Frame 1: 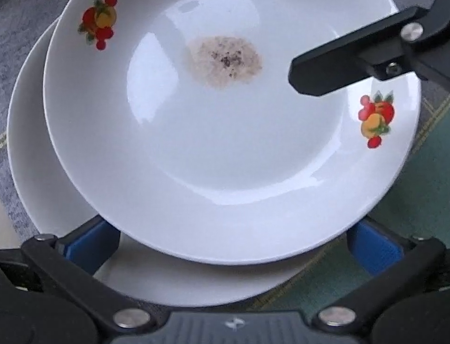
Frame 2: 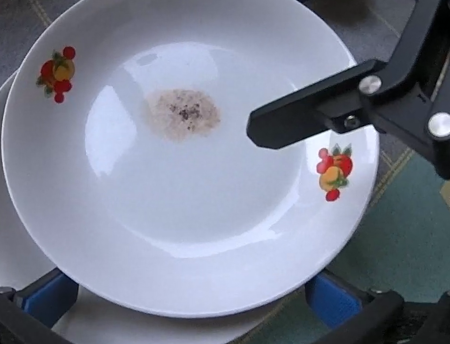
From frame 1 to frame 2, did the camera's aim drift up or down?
up
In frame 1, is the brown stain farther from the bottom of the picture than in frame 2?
yes
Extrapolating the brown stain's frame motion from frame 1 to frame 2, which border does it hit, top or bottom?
bottom
